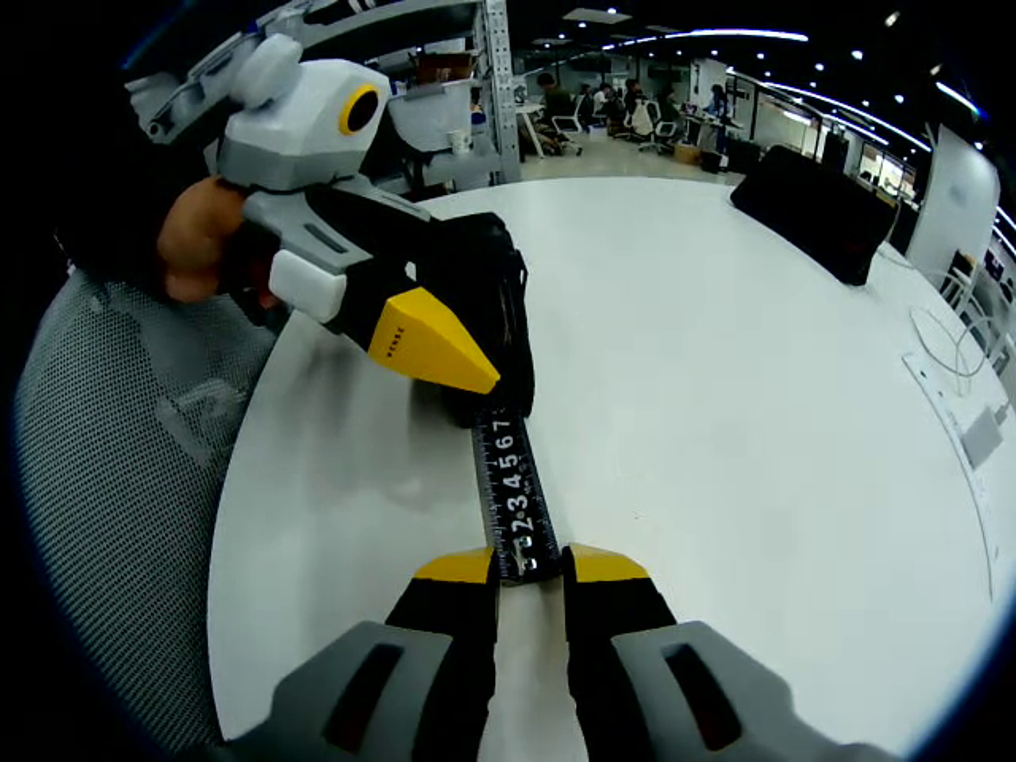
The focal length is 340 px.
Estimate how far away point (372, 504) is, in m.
0.14
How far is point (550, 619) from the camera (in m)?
0.10
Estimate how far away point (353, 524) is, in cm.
13.4
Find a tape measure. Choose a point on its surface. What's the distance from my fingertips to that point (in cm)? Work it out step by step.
Where the fingertips would meet: at (530, 544), depth: about 12.5 cm
Tape measure: at (516, 516), depth: about 12.0 cm
Ahead = object depth - fingertip depth = 12.0 - 12.5 = -0.5 cm
Right of the fingertips: about -0.5 cm
Down from the fingertips: about -1.5 cm
Distance = sqrt(ahead^2 + right^2 + down^2) = sqrt((-0.5)^2 + (-0.5)^2 + (-1.5)^2) = 1.7 cm
